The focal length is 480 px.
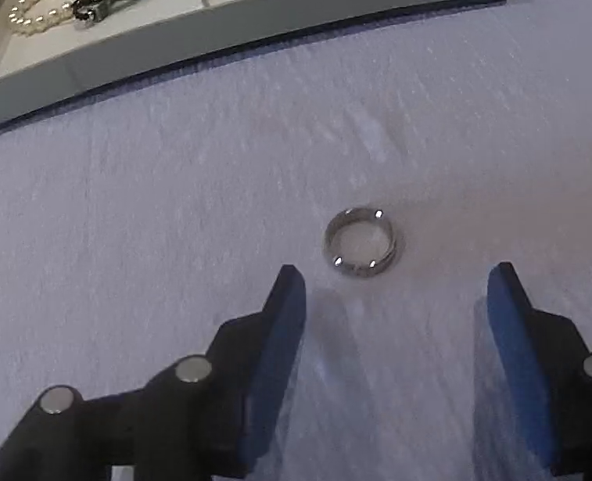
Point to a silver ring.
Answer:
(361, 246)

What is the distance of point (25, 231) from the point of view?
168 millimetres

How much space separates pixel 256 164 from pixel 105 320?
75 mm

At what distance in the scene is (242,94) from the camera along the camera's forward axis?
189 mm

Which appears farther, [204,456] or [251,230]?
[251,230]

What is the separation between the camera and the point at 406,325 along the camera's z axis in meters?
0.132

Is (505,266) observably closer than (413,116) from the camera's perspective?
Yes

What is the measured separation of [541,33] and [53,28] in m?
0.276

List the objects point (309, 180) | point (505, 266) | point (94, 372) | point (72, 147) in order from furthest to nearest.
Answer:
point (72, 147)
point (309, 180)
point (94, 372)
point (505, 266)

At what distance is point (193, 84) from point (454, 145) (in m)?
0.113

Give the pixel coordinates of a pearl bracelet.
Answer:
(37, 14)

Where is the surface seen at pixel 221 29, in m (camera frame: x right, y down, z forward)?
(-0.035, -0.088, 0.189)

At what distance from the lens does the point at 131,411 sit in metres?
0.086

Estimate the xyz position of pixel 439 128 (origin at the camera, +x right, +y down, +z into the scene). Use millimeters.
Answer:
(52, -41, 166)

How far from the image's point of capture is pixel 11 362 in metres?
0.141

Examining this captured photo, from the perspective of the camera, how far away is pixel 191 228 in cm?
15.9

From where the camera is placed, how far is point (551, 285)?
129mm

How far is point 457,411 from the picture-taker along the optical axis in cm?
11.7

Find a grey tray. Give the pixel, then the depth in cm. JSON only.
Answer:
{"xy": [244, 41], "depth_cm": 19.7}
